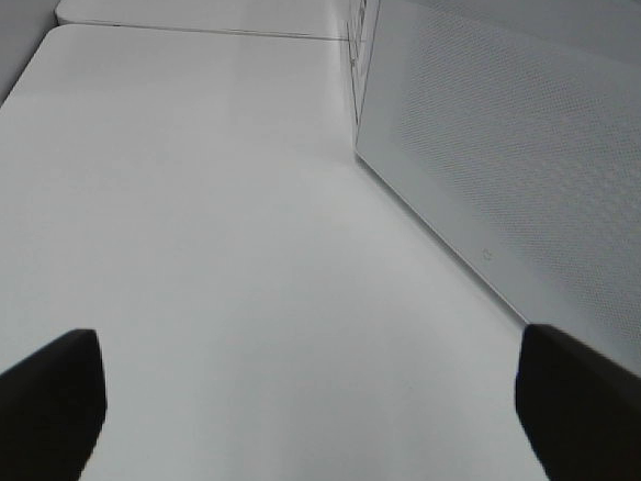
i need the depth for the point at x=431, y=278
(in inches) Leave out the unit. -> 17.1
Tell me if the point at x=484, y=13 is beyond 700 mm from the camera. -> no
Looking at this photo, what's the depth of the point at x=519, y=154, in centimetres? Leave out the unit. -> 35.3
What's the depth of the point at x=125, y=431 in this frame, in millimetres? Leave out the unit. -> 334
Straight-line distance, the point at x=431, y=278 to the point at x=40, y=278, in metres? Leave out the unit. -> 0.299
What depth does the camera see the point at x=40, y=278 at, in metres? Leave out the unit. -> 0.404
